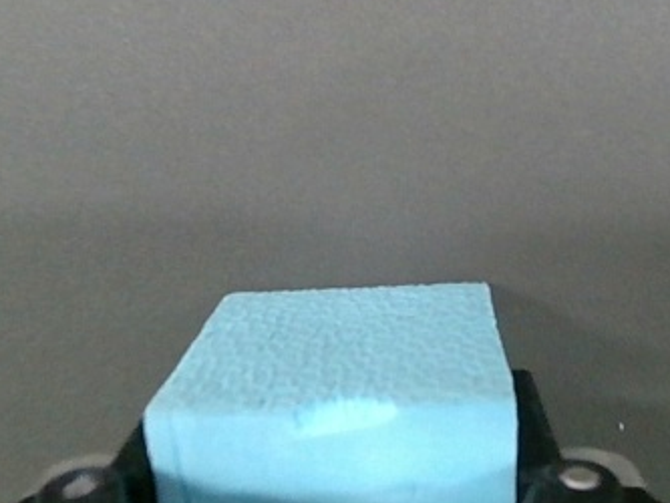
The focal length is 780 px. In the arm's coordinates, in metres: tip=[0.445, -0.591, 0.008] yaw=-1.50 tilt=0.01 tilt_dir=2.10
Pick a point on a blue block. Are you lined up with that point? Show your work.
Blue block: pixel (332, 451)
Going straight down, the gripper lands at: (353, 442)
Gap right in the image: about 0.000 m
Gap up in the image: about 0.019 m
Image right, in the arm's axes = (cos(yaw), sin(yaw)) = (cos(-1.50), sin(-1.50)) = (0.071, -0.997)
Image up, in the arm's axes = (-sin(yaw), cos(yaw)) = (0.997, 0.071)
Move = gap right * image right + gap up * image up = 0.000 * (0.071, -0.997) + 0.019 * (0.997, 0.071) = (0.019, 0.001) m
New position = tip + move = (0.445, -0.591) + (0.019, 0.001) = (0.464, -0.590) m
Distance to move = sqrt(0.019^2 + 0.001^2) = 0.019 m
Lined up (within 0.02 m)? 0.019 < 0.02, so yes
